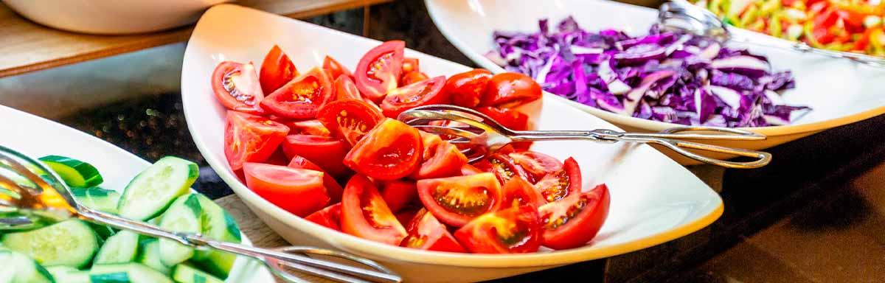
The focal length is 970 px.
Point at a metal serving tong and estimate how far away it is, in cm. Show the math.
Position in the image: (501, 134)
Edges: (400, 119), (769, 153)
Apparent size = sqrt((769 - 400)**2 + (153 - 119)**2) = 371 px
Actual size ~ 23.1 cm
Depth = focal length * actual size / apparent size = 970 * 23.1 / 371 = 60.4 cm
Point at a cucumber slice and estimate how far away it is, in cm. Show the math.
Position in the image: (156, 187)
Edges: (119, 214), (194, 163)
Apparent size = sqrt((194 - 119)**2 + (214 - 163)**2) = 91 px
Actual size ~ 4.7 cm
Depth = focal length * actual size / apparent size = 970 * 4.7 / 91 = 50.1 cm
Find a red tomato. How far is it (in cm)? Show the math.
Position in the image: (460, 197)
Edges: (420, 199), (501, 195)
Apparent size = sqrt((501 - 420)**2 + (199 - 195)**2) = 81 px
Actual size ~ 4.6 cm
Depth = focal length * actual size / apparent size = 970 * 4.6 / 81 = 55.1 cm
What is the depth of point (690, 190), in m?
0.566
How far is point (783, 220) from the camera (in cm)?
67.9
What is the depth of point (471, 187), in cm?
54.9
